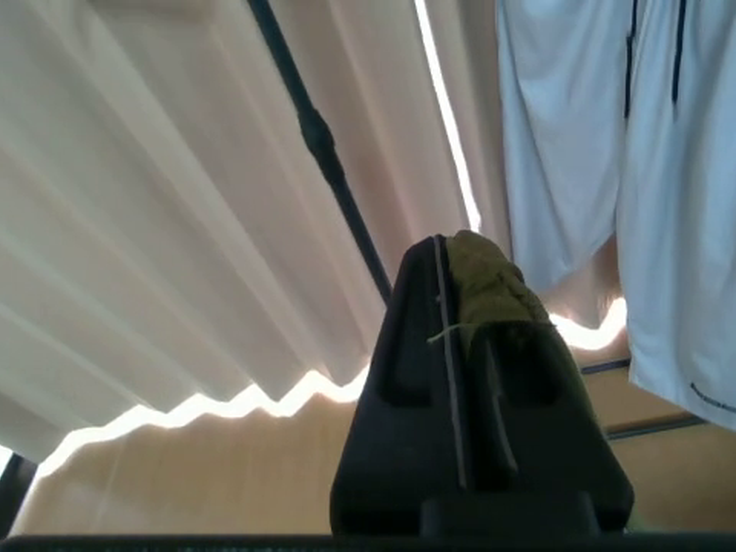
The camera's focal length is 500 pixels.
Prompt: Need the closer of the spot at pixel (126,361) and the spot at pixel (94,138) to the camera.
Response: the spot at pixel (94,138)

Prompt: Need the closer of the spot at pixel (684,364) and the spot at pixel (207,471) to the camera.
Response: the spot at pixel (684,364)

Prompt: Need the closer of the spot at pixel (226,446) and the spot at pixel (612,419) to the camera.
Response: the spot at pixel (612,419)

